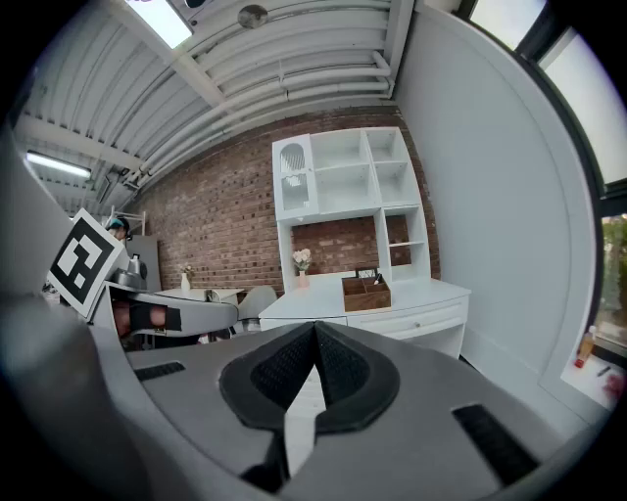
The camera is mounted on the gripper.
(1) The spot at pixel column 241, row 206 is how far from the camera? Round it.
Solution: 139 cm
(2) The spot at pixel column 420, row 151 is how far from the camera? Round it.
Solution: 108 cm
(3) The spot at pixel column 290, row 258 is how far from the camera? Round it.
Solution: 112 cm
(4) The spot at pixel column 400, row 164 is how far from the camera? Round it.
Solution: 91 cm
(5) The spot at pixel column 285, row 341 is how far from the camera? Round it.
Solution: 8 cm
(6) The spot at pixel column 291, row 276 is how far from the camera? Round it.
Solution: 109 cm
